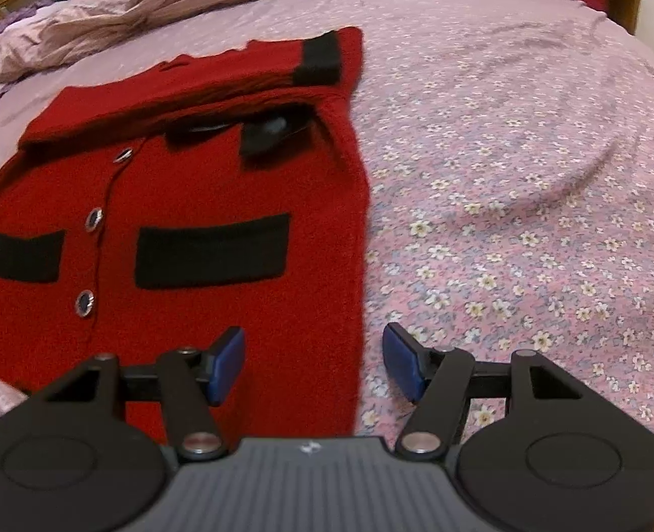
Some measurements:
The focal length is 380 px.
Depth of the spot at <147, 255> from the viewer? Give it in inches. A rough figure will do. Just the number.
10
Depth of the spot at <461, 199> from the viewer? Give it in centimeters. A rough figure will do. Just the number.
23
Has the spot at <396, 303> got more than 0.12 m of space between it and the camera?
Yep
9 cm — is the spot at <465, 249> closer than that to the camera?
Nope
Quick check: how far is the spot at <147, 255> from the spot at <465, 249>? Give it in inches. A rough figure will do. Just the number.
8
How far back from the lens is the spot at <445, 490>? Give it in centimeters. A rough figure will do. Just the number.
5
